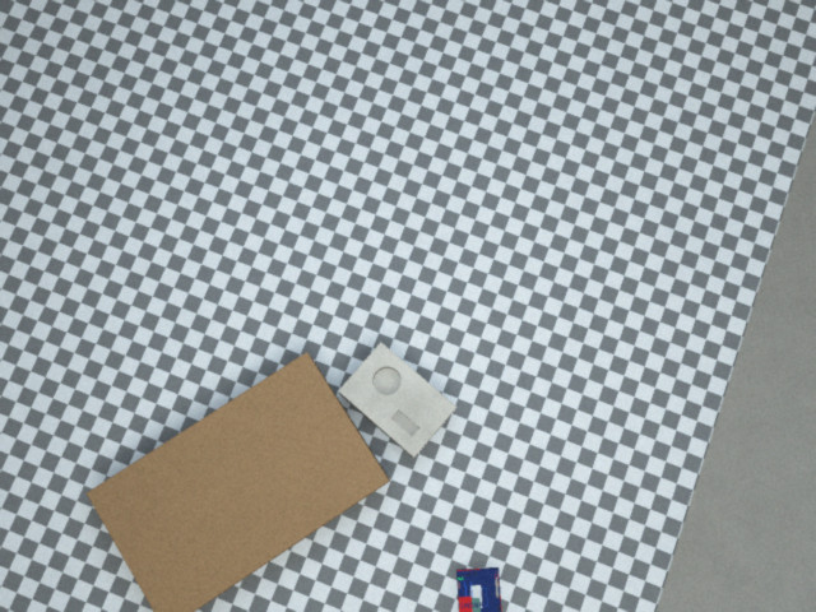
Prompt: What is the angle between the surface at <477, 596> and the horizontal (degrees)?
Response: 0

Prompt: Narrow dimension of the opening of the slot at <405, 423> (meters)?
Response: 0.011

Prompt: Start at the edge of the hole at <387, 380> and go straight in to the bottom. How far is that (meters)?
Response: 0.012

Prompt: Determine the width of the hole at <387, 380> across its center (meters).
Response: 0.027

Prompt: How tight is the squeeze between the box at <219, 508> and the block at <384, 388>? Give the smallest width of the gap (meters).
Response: 0.004

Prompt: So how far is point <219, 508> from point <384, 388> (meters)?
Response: 0.189

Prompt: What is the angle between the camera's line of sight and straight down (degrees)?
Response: 11

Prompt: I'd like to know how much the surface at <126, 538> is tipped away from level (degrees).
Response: 0

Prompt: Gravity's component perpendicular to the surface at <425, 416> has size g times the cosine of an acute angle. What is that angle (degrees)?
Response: 0

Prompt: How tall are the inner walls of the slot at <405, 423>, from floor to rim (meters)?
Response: 0.007

